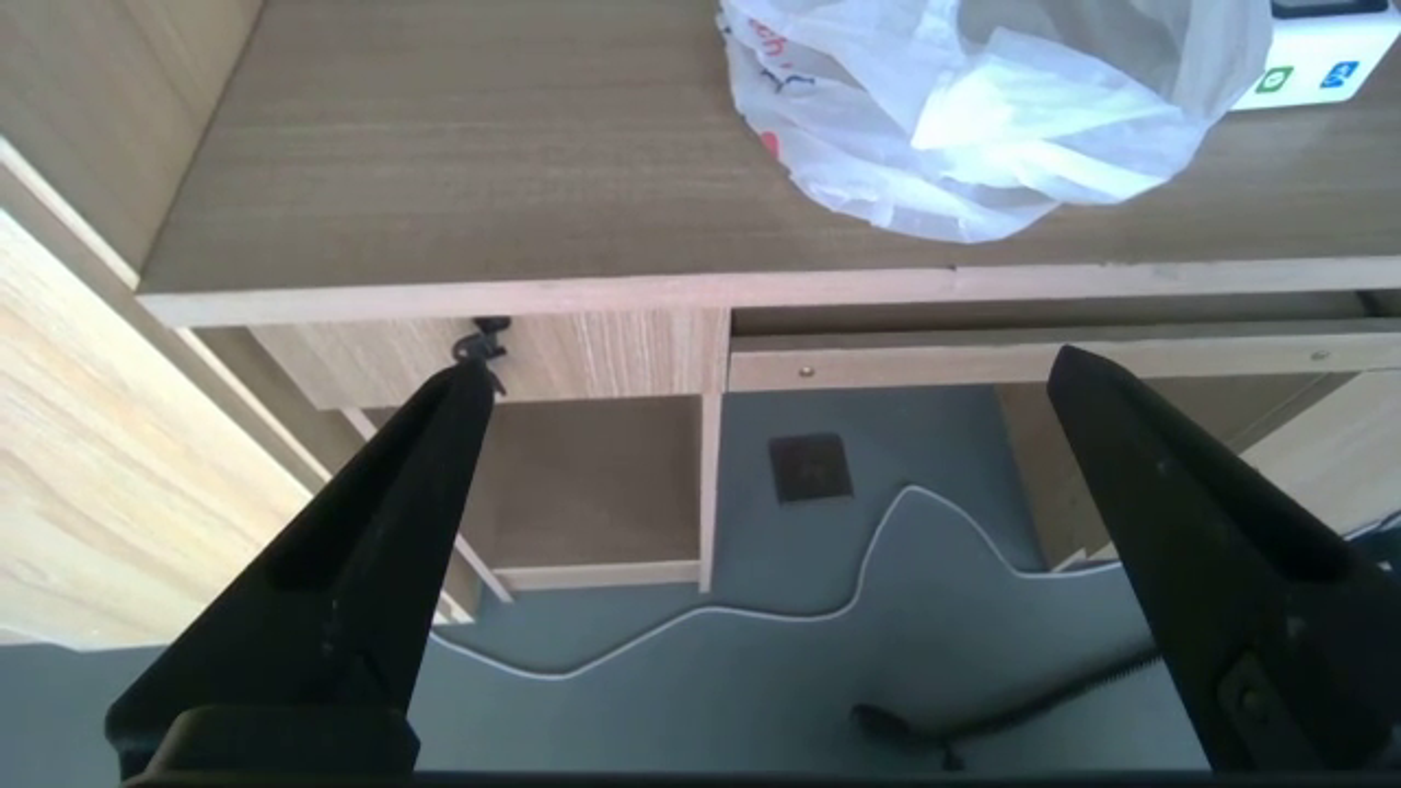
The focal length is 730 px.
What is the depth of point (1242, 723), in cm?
8.4
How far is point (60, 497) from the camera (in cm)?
52.7
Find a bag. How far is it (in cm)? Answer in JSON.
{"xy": [951, 117], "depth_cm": 34.7}
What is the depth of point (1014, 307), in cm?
48.4
